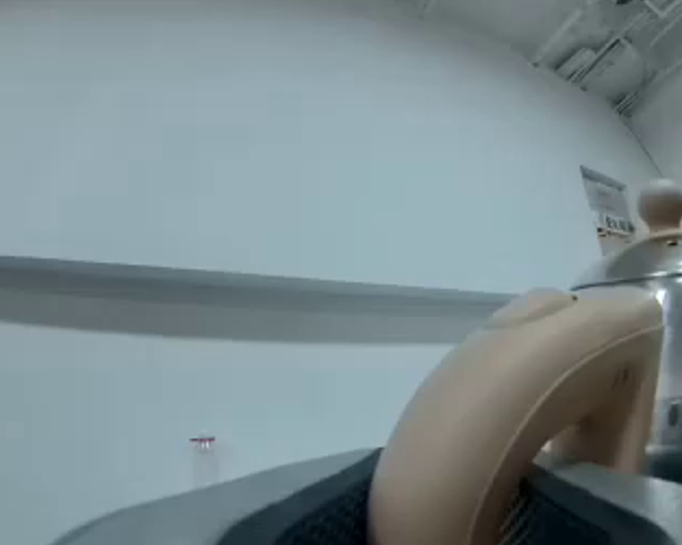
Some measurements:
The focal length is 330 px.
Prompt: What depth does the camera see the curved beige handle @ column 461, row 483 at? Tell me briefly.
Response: Maybe 2.7 inches.

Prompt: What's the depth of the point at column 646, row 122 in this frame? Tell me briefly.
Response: 66.4 inches from the camera.

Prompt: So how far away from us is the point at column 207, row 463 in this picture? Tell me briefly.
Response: Estimated at 33.0 inches.

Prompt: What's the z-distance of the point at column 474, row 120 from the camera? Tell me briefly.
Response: It's about 50.9 inches away.

